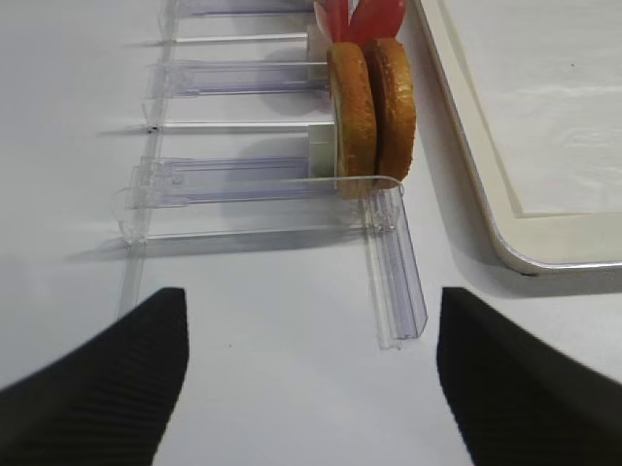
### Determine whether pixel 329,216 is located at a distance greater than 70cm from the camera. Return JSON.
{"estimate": false}

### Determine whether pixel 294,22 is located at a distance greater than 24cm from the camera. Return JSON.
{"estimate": true}

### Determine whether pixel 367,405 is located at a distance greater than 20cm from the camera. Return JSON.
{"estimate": true}

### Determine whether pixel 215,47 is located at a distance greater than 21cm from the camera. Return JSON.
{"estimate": true}

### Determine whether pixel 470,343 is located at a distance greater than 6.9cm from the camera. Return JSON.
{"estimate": true}

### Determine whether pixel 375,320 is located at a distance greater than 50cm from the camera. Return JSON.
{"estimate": false}

